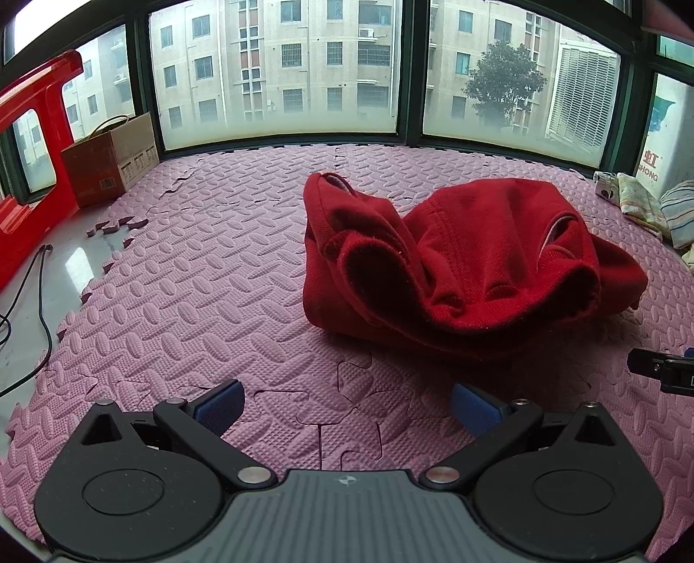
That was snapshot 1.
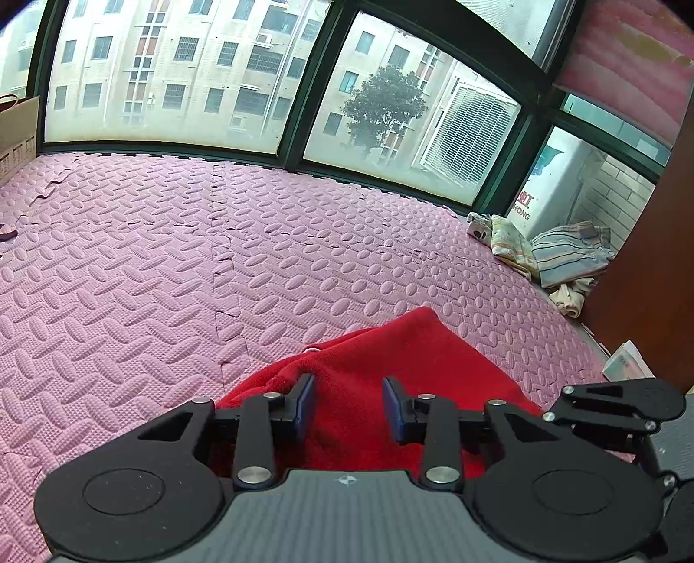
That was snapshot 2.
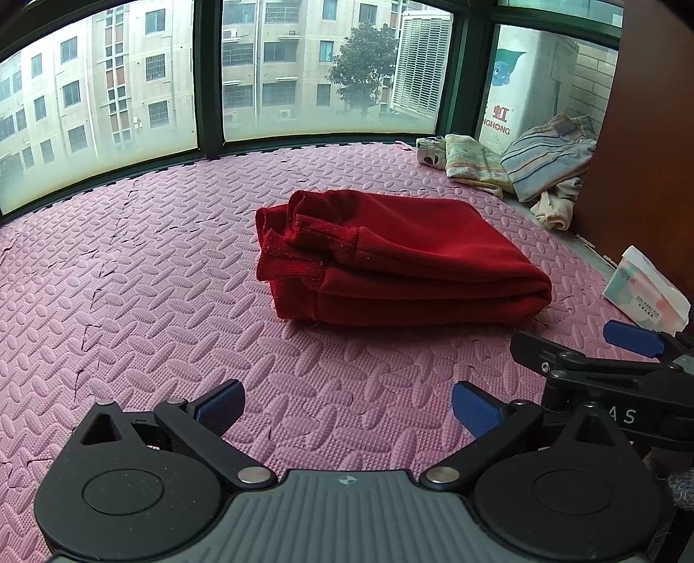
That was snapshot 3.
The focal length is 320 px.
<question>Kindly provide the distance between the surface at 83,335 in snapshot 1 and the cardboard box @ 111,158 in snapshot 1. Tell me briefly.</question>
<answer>Roughly 42.3cm.</answer>
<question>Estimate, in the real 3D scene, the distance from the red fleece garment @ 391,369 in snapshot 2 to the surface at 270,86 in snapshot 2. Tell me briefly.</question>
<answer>Estimated: 61.9cm.</answer>
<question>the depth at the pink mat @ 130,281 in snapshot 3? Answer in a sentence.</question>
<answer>The depth is 28.2cm.</answer>
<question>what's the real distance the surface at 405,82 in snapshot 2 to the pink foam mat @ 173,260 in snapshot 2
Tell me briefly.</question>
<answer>Close to 64.5cm.</answer>
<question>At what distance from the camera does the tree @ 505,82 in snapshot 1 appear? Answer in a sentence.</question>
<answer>It's roughly 54.7cm from the lens.</answer>
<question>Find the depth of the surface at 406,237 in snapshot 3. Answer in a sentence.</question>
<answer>Its depth is about 27.4cm.</answer>
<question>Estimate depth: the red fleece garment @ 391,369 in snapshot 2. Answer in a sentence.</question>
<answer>It's about 20.1cm away.</answer>
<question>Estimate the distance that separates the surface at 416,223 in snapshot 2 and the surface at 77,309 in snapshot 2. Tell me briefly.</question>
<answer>About 59.2cm, straight-line.</answer>
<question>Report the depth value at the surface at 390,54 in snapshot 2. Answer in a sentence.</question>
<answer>I'd estimate 54.9cm.</answer>
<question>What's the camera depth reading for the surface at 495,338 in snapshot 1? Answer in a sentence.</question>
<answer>I'd estimate 15.6cm.</answer>
